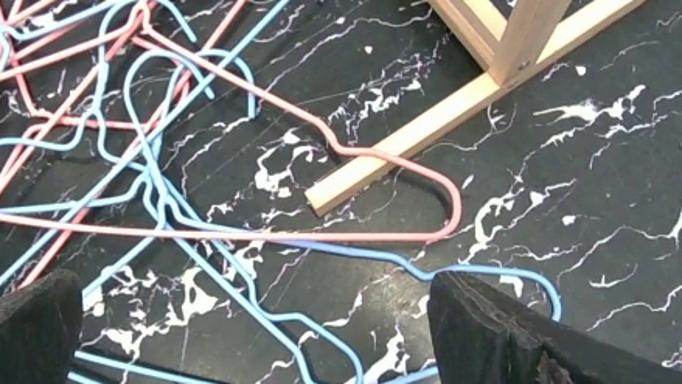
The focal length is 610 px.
(1) Pushing the wooden rack at (516,47) rightward: does that bring it nearer the image centre?
Solution: no
(2) After turning this image 90 degrees to the right, is the wooden stick at (465,8) in the bottom or top half?
Solution: bottom
